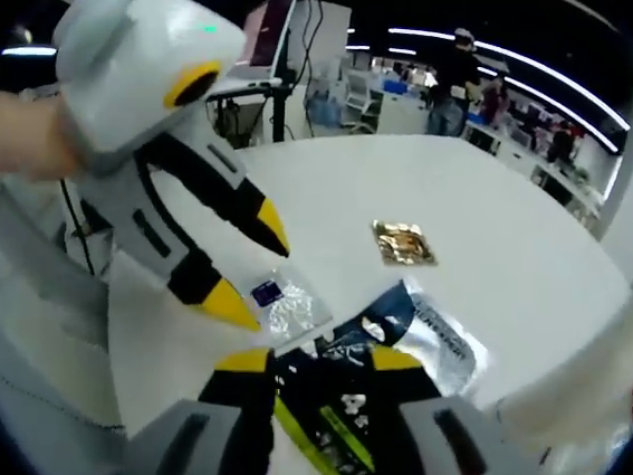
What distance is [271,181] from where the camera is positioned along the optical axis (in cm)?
32.9

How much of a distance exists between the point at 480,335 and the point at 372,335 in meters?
0.11

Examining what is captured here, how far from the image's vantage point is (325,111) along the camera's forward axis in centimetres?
312.0

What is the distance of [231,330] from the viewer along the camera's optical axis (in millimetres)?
155

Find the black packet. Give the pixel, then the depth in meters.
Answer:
(328, 419), 0.110 meters

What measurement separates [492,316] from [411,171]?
317 mm

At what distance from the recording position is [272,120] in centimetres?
61.6

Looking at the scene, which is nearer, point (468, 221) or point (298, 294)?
point (298, 294)

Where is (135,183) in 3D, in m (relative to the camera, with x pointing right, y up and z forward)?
(-0.085, 0.026, 0.083)

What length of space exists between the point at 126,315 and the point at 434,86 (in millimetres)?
2473

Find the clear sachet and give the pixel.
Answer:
(284, 304)

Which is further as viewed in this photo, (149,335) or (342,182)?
(342,182)

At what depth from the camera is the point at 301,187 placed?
0.32 m

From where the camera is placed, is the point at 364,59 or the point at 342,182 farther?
the point at 364,59

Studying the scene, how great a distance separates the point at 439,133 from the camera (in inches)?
73.37

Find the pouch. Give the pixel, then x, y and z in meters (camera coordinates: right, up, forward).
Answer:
[418, 330], at (0.080, -0.072, 0.161)

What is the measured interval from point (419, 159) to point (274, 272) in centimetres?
44.1

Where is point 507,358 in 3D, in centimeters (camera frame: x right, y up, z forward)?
(17.3, -10.8, 13.7)

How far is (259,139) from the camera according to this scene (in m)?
1.92

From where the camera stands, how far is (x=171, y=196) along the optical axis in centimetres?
28.7
